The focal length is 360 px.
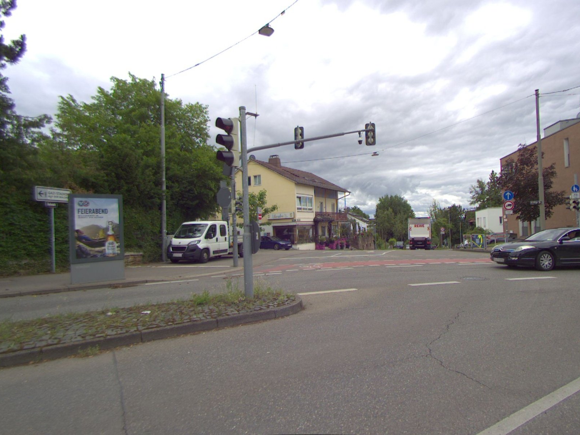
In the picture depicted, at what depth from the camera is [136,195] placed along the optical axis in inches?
729

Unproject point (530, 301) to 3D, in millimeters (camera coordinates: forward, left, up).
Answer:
(6449, -4547, -1533)

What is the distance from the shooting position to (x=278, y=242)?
36.0 m

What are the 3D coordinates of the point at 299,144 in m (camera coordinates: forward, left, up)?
(16.33, -0.48, 3.20)

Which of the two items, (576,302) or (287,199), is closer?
(576,302)

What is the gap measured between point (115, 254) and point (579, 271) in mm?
14459

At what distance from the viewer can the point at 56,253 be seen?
14.8 meters

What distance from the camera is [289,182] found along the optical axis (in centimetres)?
3909

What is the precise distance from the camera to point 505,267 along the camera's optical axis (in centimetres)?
1176

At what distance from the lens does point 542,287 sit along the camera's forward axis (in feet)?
25.8

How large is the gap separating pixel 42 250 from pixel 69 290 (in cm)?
594

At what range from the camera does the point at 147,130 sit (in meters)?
23.3

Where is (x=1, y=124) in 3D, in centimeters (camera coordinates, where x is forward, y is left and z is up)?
(1389, 1056, 329)

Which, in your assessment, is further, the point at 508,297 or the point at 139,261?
the point at 139,261

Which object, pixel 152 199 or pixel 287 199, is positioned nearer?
pixel 152 199

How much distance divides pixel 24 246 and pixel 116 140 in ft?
32.3

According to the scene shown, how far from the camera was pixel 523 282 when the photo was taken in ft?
28.4

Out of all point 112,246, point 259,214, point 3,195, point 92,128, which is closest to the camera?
point 112,246

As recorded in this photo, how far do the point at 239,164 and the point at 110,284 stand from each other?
6.54 m

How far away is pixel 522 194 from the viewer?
2729cm

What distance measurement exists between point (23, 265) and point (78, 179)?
419 cm

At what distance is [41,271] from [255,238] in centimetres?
1117

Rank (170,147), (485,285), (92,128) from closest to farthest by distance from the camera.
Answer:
(485,285)
(170,147)
(92,128)
